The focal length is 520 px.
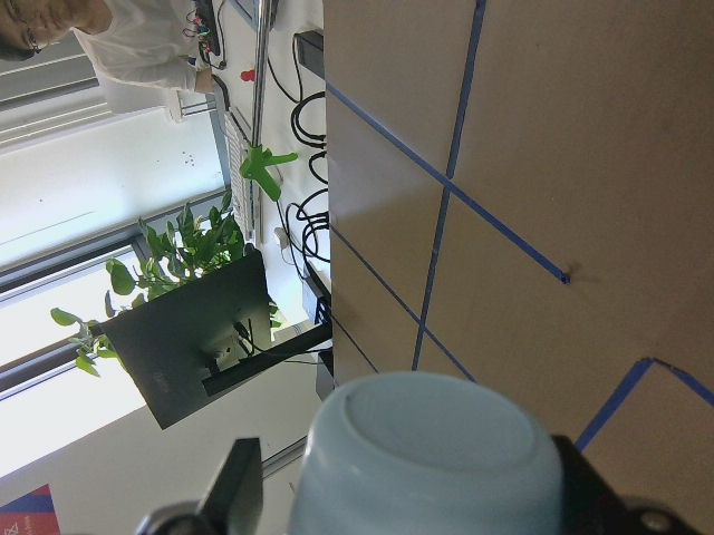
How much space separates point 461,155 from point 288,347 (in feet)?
2.623

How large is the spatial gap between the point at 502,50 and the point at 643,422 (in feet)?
1.073

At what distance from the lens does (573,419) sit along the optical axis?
0.511m

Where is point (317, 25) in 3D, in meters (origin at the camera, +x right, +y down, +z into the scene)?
(-0.067, -0.349, 0.750)

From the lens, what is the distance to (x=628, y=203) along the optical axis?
36.1 centimetres

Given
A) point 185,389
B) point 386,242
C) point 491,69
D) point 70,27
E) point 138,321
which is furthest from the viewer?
point 70,27

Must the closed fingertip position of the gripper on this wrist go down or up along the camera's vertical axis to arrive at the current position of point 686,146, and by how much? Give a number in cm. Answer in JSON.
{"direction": "up", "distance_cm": 13.2}

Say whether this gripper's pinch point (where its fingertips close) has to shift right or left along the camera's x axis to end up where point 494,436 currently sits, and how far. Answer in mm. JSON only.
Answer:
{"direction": "right", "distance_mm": 18}

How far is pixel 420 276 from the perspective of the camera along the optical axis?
25.76 inches

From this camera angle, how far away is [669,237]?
0.345m

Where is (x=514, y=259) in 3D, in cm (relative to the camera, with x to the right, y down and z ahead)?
(14.2, -0.5, 48.5)

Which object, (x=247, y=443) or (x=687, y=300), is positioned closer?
(x=247, y=443)

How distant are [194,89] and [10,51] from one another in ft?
1.579

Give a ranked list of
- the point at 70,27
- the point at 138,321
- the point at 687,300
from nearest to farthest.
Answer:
the point at 687,300 → the point at 138,321 → the point at 70,27

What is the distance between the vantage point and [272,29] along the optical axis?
2.870 ft

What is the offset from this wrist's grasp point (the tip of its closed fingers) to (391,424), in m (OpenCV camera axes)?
(-0.005, -0.025, -0.047)

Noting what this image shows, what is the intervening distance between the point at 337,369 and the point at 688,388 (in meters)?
0.827

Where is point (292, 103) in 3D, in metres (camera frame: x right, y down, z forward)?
(-0.128, -0.295, 0.942)

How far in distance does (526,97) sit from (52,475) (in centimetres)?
280.4

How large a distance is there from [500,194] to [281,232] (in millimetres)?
888

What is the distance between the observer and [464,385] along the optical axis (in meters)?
0.125

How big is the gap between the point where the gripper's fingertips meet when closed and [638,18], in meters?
0.294

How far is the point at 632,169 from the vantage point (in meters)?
0.348

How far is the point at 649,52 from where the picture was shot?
0.307 m

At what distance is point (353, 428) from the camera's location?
0.361 ft

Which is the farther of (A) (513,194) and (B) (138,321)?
(B) (138,321)
